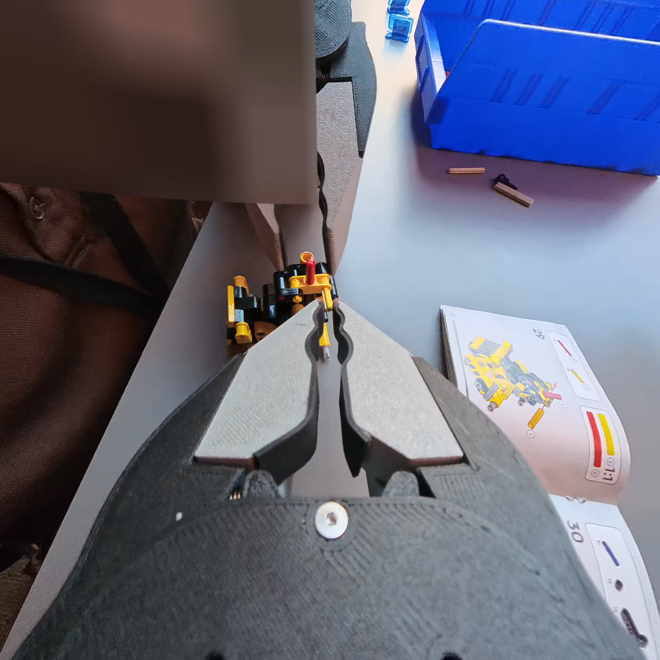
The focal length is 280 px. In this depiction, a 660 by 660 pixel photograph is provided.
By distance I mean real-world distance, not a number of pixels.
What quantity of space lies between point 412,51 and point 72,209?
0.507m

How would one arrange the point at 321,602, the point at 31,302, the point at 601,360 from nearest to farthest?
the point at 321,602, the point at 31,302, the point at 601,360

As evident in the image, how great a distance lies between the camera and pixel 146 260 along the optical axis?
0.643 ft

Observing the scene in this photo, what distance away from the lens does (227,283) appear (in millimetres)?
212

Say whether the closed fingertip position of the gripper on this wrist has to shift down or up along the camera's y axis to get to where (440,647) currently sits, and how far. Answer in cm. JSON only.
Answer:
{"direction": "down", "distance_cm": 5.7}

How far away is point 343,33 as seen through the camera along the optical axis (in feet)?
0.477

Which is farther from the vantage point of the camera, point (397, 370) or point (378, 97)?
point (378, 97)

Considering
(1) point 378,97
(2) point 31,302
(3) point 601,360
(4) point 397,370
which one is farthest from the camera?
(1) point 378,97

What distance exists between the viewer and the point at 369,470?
0.238 feet

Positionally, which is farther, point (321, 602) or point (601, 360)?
point (601, 360)

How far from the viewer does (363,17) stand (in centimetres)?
45.3

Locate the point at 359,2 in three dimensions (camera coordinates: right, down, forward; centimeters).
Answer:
(5.0, -56.5, 47.8)

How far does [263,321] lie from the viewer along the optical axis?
165 mm

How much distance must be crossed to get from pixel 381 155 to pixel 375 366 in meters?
0.287

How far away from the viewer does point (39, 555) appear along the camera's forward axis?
0.211 metres

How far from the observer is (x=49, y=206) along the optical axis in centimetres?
15.0

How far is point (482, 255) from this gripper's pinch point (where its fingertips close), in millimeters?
171

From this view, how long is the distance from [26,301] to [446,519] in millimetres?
207

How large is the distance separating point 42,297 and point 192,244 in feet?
0.365

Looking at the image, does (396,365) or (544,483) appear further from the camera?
(544,483)

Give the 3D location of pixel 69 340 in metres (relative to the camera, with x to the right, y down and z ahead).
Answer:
(-0.155, 0.006, 0.164)

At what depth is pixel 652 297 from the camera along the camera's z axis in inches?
9.32

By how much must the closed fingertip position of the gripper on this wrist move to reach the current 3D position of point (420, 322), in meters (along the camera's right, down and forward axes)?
(0.069, 0.008, 0.057)

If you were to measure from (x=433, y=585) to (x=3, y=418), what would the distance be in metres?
0.209

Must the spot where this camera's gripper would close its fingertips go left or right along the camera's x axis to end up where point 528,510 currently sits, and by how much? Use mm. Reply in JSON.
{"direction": "right", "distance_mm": 40}

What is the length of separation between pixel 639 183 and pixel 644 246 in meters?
0.105

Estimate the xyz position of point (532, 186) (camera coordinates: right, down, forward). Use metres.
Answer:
(0.213, -0.151, 0.292)
